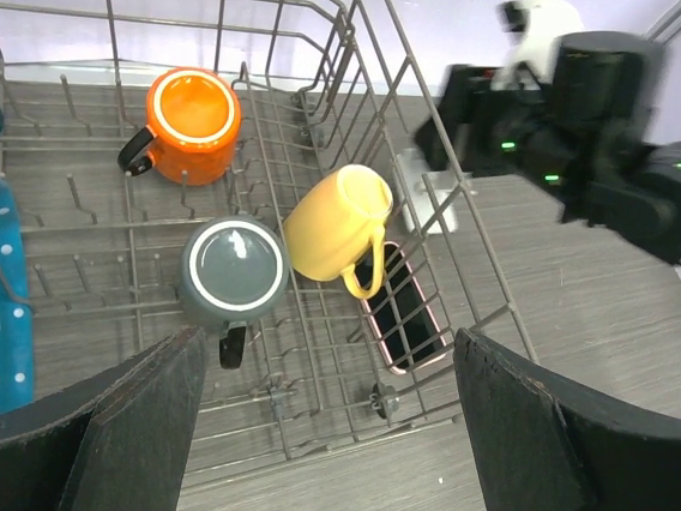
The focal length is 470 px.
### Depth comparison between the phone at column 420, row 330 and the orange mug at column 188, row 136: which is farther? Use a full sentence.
Of the two, the phone at column 420, row 330 and the orange mug at column 188, row 136, the farther is the phone.

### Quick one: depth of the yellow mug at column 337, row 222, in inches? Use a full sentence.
In this image, the depth of the yellow mug at column 337, row 222 is roughly 16.0 in.

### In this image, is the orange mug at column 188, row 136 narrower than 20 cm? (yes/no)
Yes.

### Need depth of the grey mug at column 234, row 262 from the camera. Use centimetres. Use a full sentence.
Looking through the camera, the grey mug at column 234, row 262 is about 36.2 cm away.

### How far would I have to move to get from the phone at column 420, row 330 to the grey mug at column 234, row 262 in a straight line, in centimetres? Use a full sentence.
A string stretched from the phone at column 420, row 330 to the grey mug at column 234, row 262 would measure 25.3 cm.

